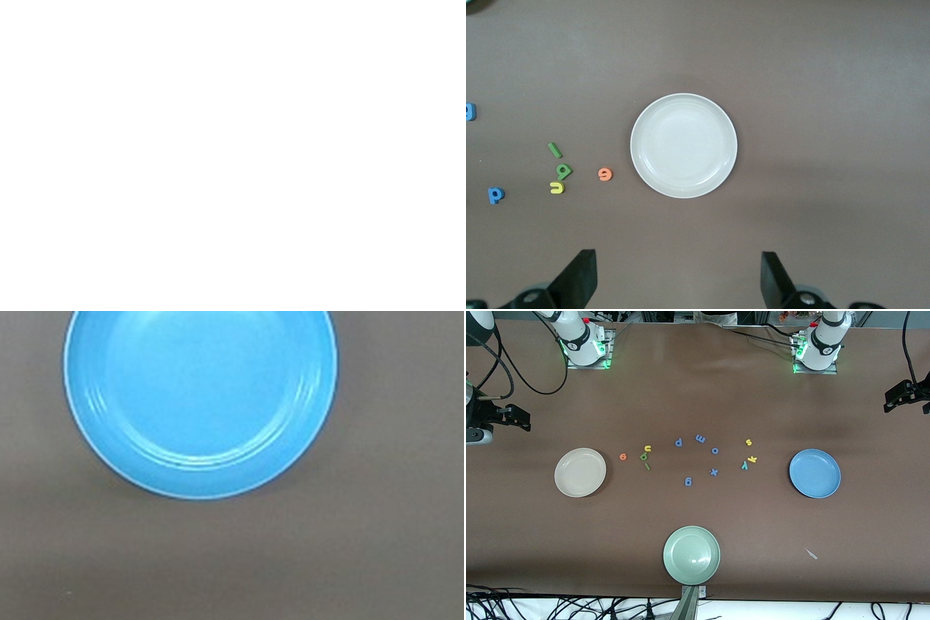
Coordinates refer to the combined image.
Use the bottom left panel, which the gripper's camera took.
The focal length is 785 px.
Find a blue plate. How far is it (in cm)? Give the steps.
Pixel: (200, 366)
Edges: (63, 364), (337, 364)
Span in pixels = 337 - 63 = 274 px
True span: about 19.9 cm
Distance = focal length * true span / span in pixels = 785 * 19.9 / 274 = 57.0 cm
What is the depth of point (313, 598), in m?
0.619
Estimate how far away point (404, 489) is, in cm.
60.6
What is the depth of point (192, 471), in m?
0.589
